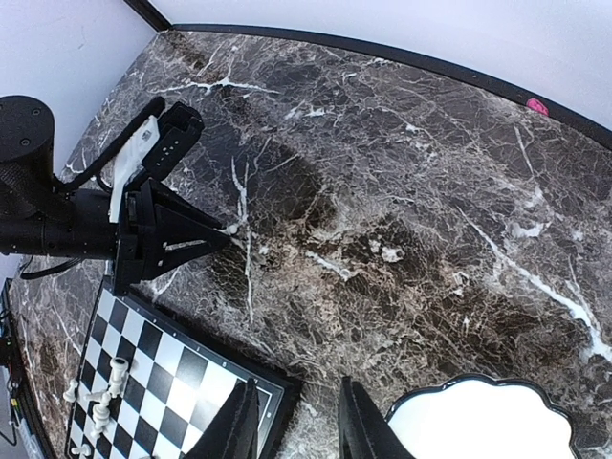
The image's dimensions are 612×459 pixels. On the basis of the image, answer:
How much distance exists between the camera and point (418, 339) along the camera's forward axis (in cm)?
20.7

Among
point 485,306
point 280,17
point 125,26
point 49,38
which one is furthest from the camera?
point 125,26

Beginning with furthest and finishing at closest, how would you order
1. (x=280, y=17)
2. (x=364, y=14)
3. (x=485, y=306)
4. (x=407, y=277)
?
1. (x=280, y=17)
2. (x=364, y=14)
3. (x=407, y=277)
4. (x=485, y=306)

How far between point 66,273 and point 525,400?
580 mm

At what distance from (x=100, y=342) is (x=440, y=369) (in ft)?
1.16

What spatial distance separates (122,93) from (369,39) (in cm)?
47.4

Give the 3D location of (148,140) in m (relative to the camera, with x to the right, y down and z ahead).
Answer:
(-0.097, -0.059, 0.195)

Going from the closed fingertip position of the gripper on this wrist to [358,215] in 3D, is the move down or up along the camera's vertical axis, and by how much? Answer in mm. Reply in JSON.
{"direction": "up", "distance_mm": 63}

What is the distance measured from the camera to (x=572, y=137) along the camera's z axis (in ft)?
0.63

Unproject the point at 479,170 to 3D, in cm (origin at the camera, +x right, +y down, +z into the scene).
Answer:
(14.0, -4.6, 22.2)

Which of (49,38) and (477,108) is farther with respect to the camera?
(49,38)

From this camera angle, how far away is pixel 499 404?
144 millimetres

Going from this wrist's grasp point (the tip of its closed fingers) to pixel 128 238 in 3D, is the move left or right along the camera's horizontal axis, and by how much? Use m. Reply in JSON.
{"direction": "left", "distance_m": 0.114}

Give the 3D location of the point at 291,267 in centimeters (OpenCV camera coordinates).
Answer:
(-0.5, 3.0, 26.7)

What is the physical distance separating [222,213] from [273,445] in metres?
0.21

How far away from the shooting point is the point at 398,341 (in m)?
0.21

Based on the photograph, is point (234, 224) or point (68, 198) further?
point (234, 224)

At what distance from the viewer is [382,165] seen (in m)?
0.26

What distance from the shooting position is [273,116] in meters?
0.33

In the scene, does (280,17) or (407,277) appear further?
(280,17)

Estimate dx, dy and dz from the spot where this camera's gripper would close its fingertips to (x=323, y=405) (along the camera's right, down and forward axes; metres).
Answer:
(0.019, 0.078, 0.125)

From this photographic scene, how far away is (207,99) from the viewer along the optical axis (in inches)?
15.50

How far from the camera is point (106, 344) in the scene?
31.6 centimetres

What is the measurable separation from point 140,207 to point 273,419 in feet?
0.61

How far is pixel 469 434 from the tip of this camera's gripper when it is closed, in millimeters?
139

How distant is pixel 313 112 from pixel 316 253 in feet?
0.47

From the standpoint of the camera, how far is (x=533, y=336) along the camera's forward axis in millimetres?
172
